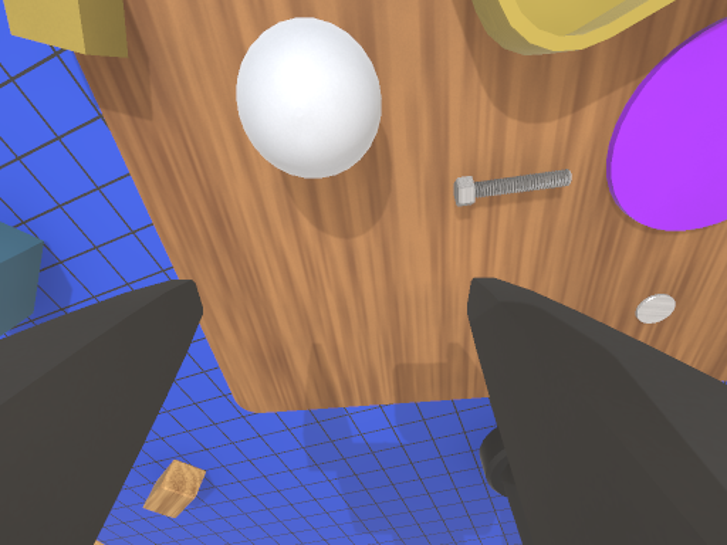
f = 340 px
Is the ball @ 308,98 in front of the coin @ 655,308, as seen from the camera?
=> yes
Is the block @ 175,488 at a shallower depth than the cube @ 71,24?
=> no
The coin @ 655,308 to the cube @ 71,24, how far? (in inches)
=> 12.0 inches
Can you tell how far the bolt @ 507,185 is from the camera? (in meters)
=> 0.158 meters
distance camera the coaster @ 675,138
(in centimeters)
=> 15.1 centimeters
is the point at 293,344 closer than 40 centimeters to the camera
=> yes
